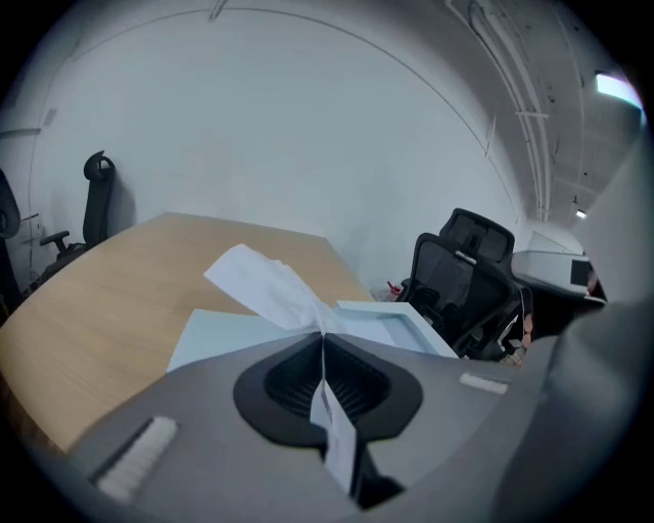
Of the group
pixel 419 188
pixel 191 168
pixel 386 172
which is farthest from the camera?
pixel 419 188

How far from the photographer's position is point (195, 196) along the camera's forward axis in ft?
2.171

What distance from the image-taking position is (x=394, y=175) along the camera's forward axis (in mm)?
923

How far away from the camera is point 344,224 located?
3.253 feet

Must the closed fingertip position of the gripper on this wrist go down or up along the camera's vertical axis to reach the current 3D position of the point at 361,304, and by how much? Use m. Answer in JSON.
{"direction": "down", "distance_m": 0.053}

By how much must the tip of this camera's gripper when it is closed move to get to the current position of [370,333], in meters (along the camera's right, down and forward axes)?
(0.094, 0.114, 0.206)

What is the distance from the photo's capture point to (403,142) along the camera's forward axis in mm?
825

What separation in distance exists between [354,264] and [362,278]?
17.6cm

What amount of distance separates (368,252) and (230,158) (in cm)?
106.8

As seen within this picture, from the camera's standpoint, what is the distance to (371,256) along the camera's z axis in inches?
46.19

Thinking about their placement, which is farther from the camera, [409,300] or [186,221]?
[409,300]

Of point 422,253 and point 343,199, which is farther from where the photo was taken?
point 343,199

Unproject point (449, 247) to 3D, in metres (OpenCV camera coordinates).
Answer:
(0.538, -0.047, 0.559)

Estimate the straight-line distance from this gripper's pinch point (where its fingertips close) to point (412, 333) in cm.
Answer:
31.4

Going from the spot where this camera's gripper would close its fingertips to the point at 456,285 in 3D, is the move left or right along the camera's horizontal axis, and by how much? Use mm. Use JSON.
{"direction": "right", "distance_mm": 595}

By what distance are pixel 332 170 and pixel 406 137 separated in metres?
0.593

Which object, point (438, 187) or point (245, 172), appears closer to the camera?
point (245, 172)

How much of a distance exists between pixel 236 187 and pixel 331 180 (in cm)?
53.1

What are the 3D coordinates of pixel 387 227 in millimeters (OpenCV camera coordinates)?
(474, -236, 1094)

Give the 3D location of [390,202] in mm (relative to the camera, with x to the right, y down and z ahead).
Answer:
(471, -398, 1010)

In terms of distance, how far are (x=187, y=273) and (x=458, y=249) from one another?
94.3 cm

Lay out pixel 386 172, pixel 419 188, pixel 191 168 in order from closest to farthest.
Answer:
1. pixel 191 168
2. pixel 386 172
3. pixel 419 188

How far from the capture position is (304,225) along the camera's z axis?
922 mm

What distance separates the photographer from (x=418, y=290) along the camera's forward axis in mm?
763

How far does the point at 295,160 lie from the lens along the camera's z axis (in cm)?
74.0

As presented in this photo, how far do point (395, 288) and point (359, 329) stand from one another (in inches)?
37.98

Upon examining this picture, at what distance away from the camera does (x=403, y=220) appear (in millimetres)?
1106
